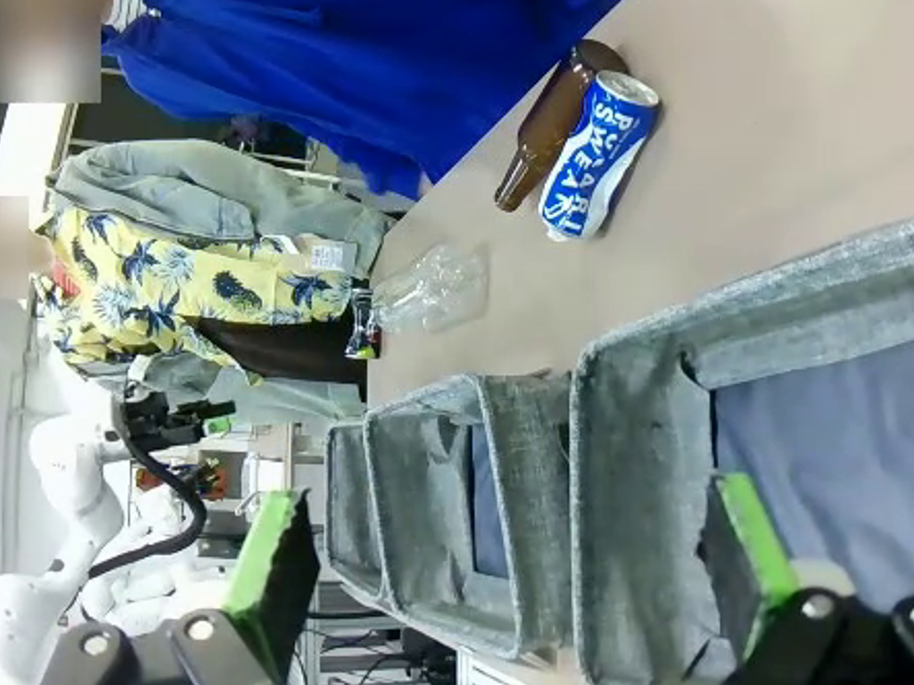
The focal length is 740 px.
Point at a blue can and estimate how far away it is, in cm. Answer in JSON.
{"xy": [619, 114], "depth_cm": 53.3}
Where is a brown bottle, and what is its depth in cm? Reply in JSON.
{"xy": [556, 114], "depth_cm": 60.7}
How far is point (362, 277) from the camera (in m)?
1.257
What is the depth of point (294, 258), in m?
1.213
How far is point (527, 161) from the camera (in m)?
0.658
